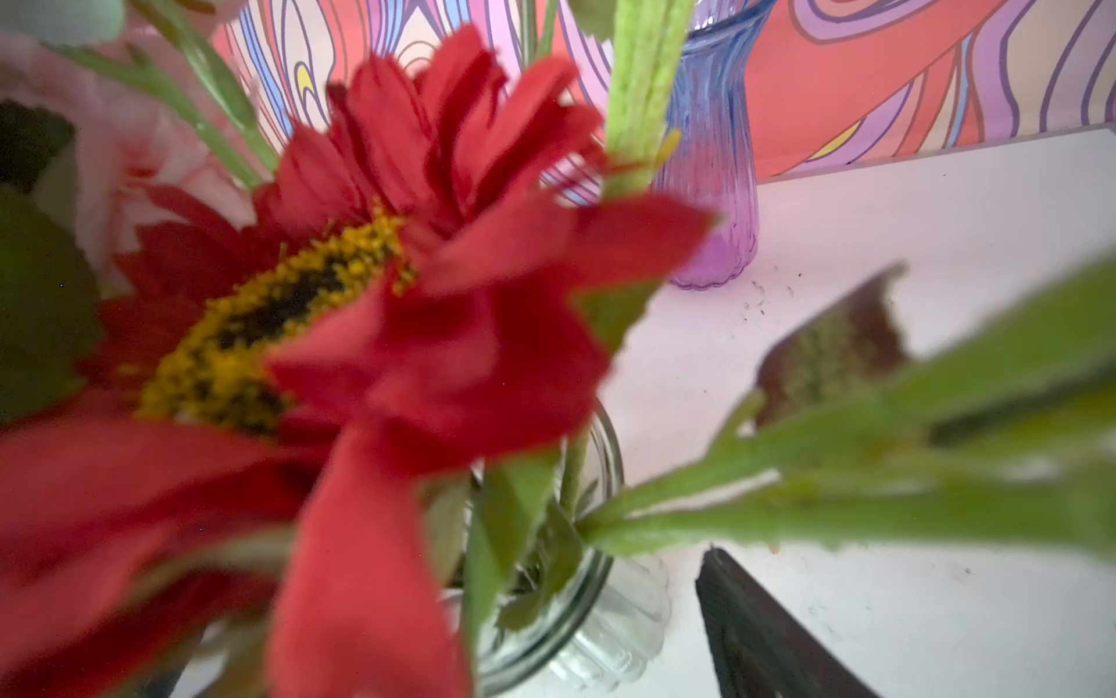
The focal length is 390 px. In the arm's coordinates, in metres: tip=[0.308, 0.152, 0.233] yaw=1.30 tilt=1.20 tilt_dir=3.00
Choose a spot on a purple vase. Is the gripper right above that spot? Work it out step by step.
Purple vase: pixel (707, 173)
Spot straight below the gripper: (639, 651)
Gap right in the picture ≈ 0.123 m
Gap up in the picture ≈ 0.289 m
Picture right, in the arm's axes = (cos(yaw), sin(yaw)) = (cos(1.30), sin(1.30)) = (0.267, 0.964)
Picture up, in the arm's axes = (-sin(yaw), cos(yaw)) = (-0.964, 0.267)
Move = gap right · picture right + gap up · picture up = 0.123 · (0.267, 0.964) + 0.289 · (-0.964, 0.267) = (-0.246, 0.196) m
Goal = tip + move = (0.308, 0.152) + (-0.246, 0.196) = (0.062, 0.348) m
Distance to move = √((-0.246)² + 0.196²) = 0.315 m
Lined up (within 0.02 m)? 0.315 ≥ 0.02, so no
